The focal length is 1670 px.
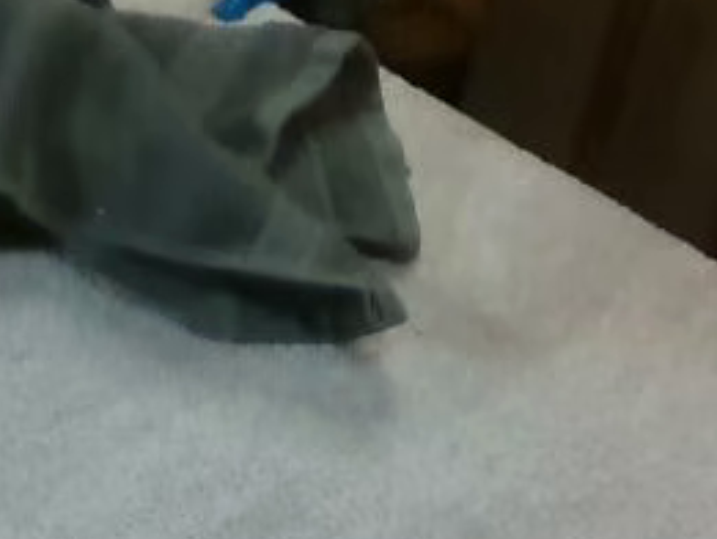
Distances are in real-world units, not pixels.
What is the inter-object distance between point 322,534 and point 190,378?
93mm

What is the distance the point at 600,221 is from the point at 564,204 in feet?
0.060

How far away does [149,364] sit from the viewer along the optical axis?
2.112 ft

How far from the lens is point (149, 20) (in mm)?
760

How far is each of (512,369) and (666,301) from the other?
3.74 inches

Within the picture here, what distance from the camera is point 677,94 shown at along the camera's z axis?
1.811 meters

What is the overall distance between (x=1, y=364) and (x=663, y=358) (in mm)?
274

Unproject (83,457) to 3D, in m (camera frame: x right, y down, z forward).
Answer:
(-0.099, 0.067, 0.594)

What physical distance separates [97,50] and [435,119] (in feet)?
0.689

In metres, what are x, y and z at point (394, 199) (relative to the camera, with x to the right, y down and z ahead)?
(0.015, -0.029, 0.706)

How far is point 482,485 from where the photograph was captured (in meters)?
0.623

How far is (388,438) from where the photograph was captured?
0.634 metres

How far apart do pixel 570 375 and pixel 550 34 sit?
1.282 m

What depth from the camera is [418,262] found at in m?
0.732

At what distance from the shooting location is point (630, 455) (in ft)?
2.141

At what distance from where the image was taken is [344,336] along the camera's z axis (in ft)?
2.191

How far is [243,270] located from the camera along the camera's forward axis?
644 millimetres

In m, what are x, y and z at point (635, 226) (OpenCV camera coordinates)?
(0.126, -0.019, 0.785)
